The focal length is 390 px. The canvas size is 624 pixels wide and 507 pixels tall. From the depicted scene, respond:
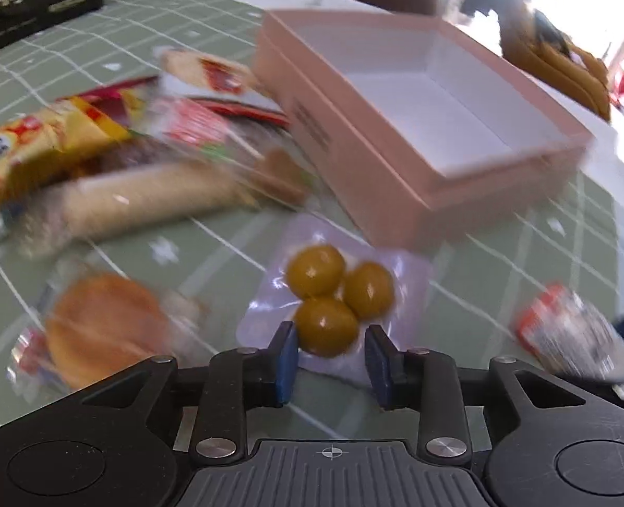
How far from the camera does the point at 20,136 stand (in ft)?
0.525

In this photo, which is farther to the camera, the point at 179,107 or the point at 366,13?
the point at 366,13

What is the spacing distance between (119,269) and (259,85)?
6.53 inches

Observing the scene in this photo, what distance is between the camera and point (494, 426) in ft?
0.256

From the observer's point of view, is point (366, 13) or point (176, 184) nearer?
point (176, 184)

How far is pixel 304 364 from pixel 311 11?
0.260m

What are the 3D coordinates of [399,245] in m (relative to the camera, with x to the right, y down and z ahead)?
(0.045, -0.004, 0.199)

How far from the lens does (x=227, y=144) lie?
7.92 inches

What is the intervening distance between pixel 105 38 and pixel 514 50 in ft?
6.184

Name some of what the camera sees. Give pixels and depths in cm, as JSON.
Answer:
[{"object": "yellow bag", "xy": [32, 152], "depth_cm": 15.6}]

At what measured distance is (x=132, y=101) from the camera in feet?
0.768

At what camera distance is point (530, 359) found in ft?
0.619

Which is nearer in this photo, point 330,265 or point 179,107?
point 330,265

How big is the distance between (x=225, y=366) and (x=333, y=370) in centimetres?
8.3

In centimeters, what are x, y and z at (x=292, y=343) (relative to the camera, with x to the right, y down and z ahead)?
(-0.7, 2.9, 12.5)

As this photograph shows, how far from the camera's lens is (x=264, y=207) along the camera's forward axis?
0.723 feet

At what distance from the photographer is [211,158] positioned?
0.191m

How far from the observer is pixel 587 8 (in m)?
2.886
